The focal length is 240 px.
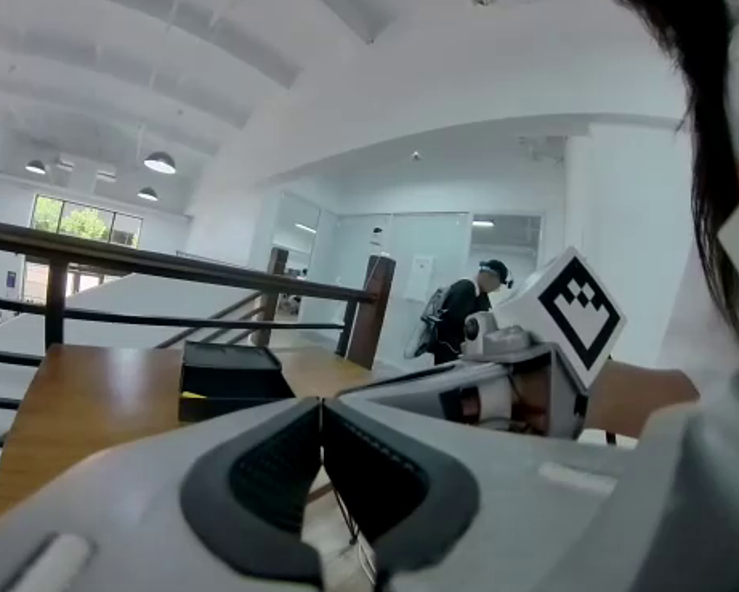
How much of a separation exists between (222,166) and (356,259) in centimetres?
296.5

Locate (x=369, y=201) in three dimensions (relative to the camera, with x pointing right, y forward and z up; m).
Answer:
(0.034, 3.825, 1.549)

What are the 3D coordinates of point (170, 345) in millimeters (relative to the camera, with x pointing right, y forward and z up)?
(-1783, 1738, -500)

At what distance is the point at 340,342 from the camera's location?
4.874 ft

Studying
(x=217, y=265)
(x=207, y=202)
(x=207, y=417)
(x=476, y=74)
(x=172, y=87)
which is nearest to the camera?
(x=207, y=417)

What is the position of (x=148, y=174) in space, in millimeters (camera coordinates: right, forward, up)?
(-4630, 3436, 2614)

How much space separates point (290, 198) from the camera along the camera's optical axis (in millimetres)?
3658

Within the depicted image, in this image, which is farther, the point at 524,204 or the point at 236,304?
the point at 524,204

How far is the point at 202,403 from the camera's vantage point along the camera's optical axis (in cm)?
35.6

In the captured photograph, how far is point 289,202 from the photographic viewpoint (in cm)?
367.1

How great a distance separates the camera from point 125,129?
2.26 meters

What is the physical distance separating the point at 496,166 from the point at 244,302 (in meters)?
3.52

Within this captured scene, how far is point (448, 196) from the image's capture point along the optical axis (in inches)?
126.20

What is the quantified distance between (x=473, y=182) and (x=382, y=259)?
229.1 centimetres

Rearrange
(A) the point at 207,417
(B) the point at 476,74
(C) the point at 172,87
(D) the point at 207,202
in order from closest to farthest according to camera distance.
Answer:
(A) the point at 207,417
(B) the point at 476,74
(C) the point at 172,87
(D) the point at 207,202

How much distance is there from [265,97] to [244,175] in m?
1.26

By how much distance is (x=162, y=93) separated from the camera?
1.93m

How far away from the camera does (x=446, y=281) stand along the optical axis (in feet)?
10.67

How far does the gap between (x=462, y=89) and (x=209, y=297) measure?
2.70 m

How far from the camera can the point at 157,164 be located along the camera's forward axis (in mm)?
2272

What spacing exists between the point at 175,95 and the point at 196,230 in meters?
2.73

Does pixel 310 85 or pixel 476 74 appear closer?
pixel 476 74

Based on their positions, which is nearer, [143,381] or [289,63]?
[143,381]
